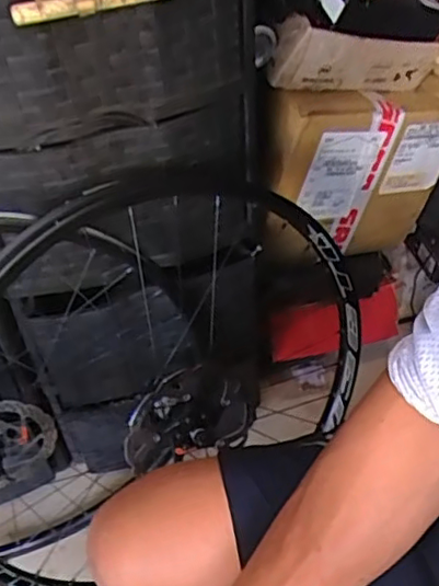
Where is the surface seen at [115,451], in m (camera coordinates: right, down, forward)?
(-0.159, 0.244, 1.013)

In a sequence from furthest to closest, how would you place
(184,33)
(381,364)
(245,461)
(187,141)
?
(381,364)
(187,141)
(184,33)
(245,461)

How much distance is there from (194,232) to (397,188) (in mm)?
342

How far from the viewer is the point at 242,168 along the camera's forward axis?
2.656ft

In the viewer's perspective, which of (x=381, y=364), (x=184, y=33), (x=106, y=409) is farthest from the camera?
(x=381, y=364)

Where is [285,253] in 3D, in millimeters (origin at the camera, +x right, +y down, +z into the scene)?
(98, -56, 994)

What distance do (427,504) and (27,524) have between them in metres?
0.78

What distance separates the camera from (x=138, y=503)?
49.6 cm

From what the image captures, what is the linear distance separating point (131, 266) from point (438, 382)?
478 mm

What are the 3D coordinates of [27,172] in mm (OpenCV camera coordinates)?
(-198, -123, 722)

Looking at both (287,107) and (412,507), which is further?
(287,107)

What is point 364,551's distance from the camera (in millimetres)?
410

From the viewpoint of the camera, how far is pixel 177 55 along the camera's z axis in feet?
2.25

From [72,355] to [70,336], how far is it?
0.119 feet

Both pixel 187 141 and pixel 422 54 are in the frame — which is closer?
pixel 187 141

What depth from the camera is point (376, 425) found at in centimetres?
40.7

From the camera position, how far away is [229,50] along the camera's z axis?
27.93 inches

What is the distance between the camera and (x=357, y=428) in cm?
41.7

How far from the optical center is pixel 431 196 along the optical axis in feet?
3.43

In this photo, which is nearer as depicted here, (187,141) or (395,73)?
(187,141)

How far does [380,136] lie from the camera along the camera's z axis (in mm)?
904

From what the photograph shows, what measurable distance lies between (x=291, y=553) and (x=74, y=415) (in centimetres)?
57.7

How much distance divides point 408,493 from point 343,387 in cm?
58.8
